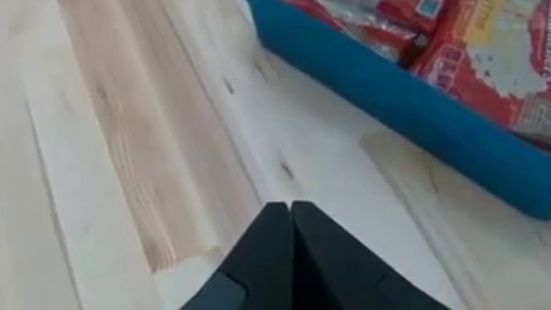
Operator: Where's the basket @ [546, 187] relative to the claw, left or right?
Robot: Right.
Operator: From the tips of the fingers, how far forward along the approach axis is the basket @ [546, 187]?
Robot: 16.7 centimetres.
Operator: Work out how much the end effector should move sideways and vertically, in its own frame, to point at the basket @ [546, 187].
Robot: 16.1 centimetres to the right, then 7.4 centimetres down.
